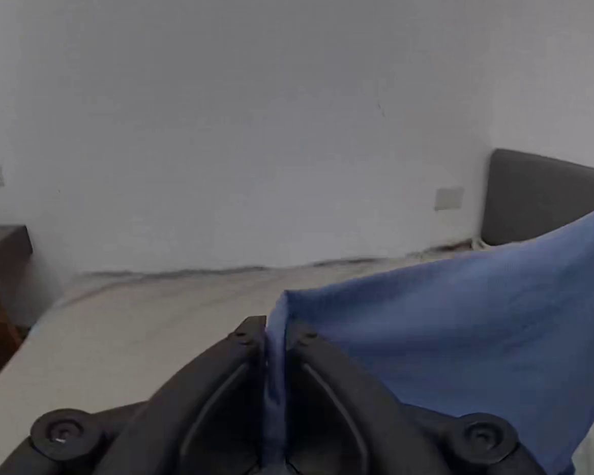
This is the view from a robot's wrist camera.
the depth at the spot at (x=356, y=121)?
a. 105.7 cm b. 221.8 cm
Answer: a. 105.7 cm
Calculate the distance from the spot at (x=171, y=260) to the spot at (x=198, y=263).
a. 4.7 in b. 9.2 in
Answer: a. 4.7 in
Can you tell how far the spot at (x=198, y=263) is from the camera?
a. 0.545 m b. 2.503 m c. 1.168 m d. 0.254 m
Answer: c. 1.168 m
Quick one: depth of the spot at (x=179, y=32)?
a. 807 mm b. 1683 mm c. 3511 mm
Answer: a. 807 mm
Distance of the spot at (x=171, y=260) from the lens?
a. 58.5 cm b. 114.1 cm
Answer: b. 114.1 cm
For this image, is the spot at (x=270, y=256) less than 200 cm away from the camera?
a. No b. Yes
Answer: b. Yes
